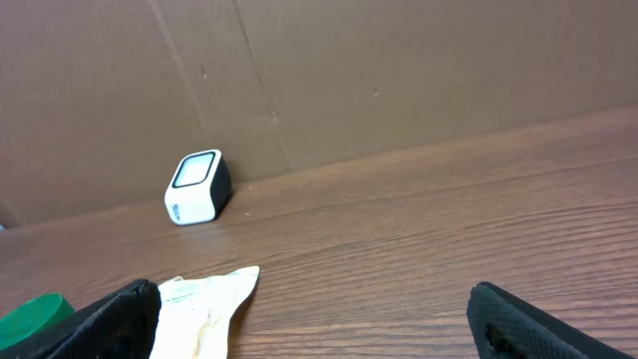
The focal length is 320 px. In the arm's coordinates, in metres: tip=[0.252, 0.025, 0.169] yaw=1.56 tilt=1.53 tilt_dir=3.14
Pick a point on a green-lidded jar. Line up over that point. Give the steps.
Green-lidded jar: at (47, 308)
Going straight down, the gripper lands: below the picture
Gap right in the picture ≈ -0.290 m
Gap up in the picture ≈ 0.143 m
Picture right, in the arm's axes = (cos(yaw), sin(yaw)) = (cos(1.56), sin(1.56)) = (0.011, 1.000)
Picture up, in the arm's axes = (-sin(yaw), cos(yaw)) = (-1.000, 0.011)
Move = gap right × picture right + gap up × picture up = -0.290 × (0.011, 1.000) + 0.143 × (-1.000, 0.011) = (-0.146, -0.288) m
Goal = tip + move = (0.252, 0.025) + (-0.146, -0.288) = (0.106, -0.263) m
Length of the move = √((-0.146)² + (-0.288)²) = 0.323 m
Lined up already (within 0.02 m)? 0.323 ≥ 0.02, so no
